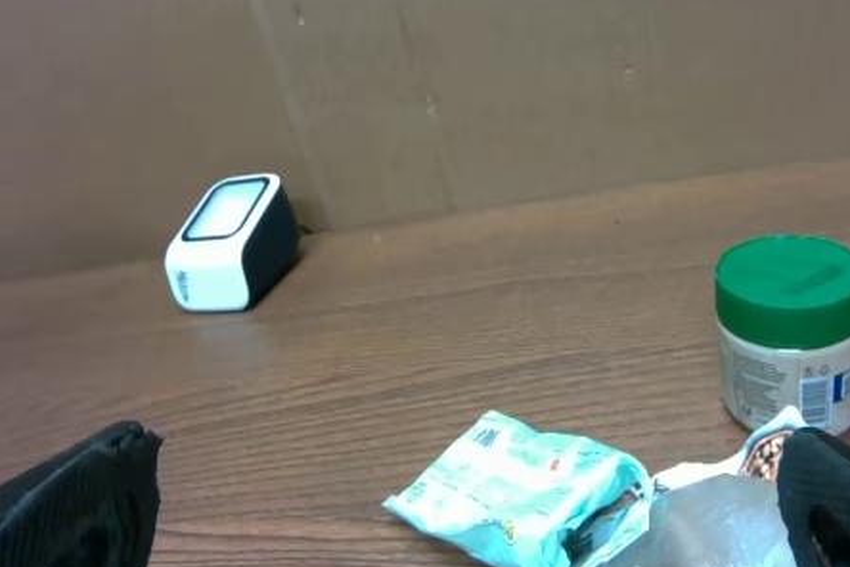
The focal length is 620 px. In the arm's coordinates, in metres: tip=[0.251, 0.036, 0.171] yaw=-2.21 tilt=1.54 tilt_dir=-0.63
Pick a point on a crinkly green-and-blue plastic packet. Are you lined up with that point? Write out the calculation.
Crinkly green-and-blue plastic packet: pixel (515, 483)
Where the gripper would land if lowered straight down: below the image
Offset right in the image ≈ -0.021 m
Offset up in the image ≈ 0.134 m
Image right, in the arm's axes = (cos(yaw), sin(yaw)) = (cos(-2.21), sin(-2.21)) = (-0.597, -0.803)
Image up, in the arm's axes = (-sin(yaw), cos(yaw)) = (0.803, -0.597)
Move = offset right · image right + offset up · image up = -0.021 · (-0.597, -0.803) + 0.134 · (0.803, -0.597) = (0.120, -0.063) m
Goal = tip + move = (0.251, 0.036) + (0.120, -0.063) = (0.371, -0.027) m
Length of the move = √(0.120² + (-0.063)²) = 0.136 m
Lined up (within 0.02 m)? 0.136 ≥ 0.02, so no
